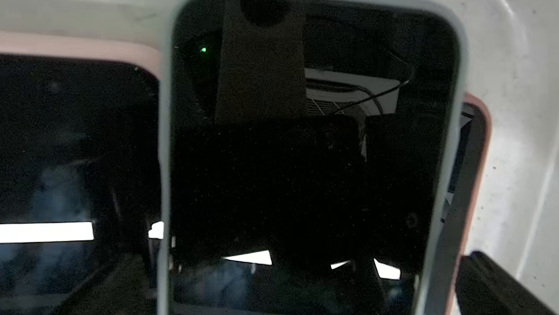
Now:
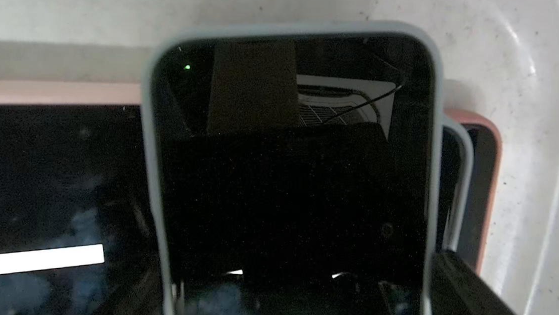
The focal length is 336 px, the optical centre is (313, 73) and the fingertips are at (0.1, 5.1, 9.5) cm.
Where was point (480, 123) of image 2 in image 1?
[474, 103]
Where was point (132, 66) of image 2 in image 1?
[109, 22]
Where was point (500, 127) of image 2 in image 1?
[492, 109]
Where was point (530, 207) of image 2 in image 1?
[519, 193]
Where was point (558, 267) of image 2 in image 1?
[544, 254]
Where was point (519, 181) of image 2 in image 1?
[509, 166]
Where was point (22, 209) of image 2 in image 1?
out of view
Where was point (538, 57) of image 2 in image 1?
[535, 38]
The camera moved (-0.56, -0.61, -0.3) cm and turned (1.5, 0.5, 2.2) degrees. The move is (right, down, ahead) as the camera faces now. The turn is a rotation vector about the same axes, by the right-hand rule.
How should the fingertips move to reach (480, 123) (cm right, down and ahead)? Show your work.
Match in image 1: (474, 103)
Lens distortion: small
Corrected for the turn = (474, 103) rotated by (-1.5, -0.5, -2.2) degrees = (472, 106)
Shift in y = 106 − 123 = -17 px
Pixels from centre = 106 − 73 = 33 px
Depth = (focal length × move down − pixels from centre × move ahead) / shift = (336 × (-0.61) − 33 × (-0.3)) / (-17) = (-204.96 − (-9.9)) / (-17) = -195.06 / (-17) = 11.5 cm
Right of the camera = (x − centre x) × depth / focal length = (480 − 313) × 11.5 / 336 = 5.7 cm
Down from the camera = (y − centre y) × depth / focal length = (123 − 73) × 11.5 / 336 = 1.7 cm
Offset = (right, down, depth) − fingertips = (5.7, 1.7, 11.5) − (0.1, 5.1, 9.5) = (5.6, -3.4, 2.0) cm
Between the fingers? no
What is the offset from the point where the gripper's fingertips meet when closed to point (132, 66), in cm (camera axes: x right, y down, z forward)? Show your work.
Match in image 1: (109, 22)
Lens distortion: small
Corrected for the turn = (109, 22) rotated by (-1.5, -0.5, -2.2) degrees = (104, 39)
Shift in x = 104 − 132 = -28 px
Pixels from centre = 104 − 313 = -209 px
Depth = (focal length × move right − pixels from centre × move ahead) / shift = (336 × (-0.56) − (-209) × (-0.3)) / (-28) = (-188.16 − 62.7) / (-28) = -250.86 / (-28) = 9.0 cm
Right of the camera = (x − centre x) × depth / focal length = (132 − 313) × 9.0 / 336 = -4.8 cm
Down from the camera = (y − centre y) × depth / focal length = (66 − 73) × 9.0 / 336 = -0.2 cm
Offset = (right, down, depth) − fingertips = (-4.8, -0.2, 9.0) − (0.1, 5.1, 9.5) = (-4.9, -5.3, -0.5) cm
Between the fingers? no
